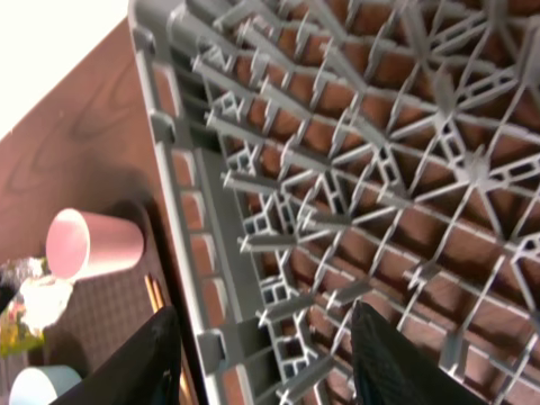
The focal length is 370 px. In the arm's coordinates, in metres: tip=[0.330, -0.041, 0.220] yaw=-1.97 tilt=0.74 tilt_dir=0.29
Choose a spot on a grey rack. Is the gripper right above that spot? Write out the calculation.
Grey rack: at (191, 35)
Where the gripper would land: (408, 276)
Gap right in the picture ≈ -0.210 m
Gap up in the picture ≈ 0.245 m
Picture right, in the arm's axes = (cos(yaw), sin(yaw)) = (cos(-1.97), sin(-1.97)) = (-0.389, -0.921)
Picture up, in the arm's axes = (-sin(yaw), cos(yaw)) = (0.921, -0.389)
Move = gap right × picture right + gap up × picture up = -0.210 × (-0.389, -0.921) + 0.245 × (0.921, -0.389) = (0.307, 0.098) m
New position = tip + move = (0.330, -0.041) + (0.307, 0.098) = (0.637, 0.057) m
Length of the move = √(0.307² + 0.098²) = 0.322 m
Lined up (within 0.02 m)? 0.322 ≥ 0.02, so no
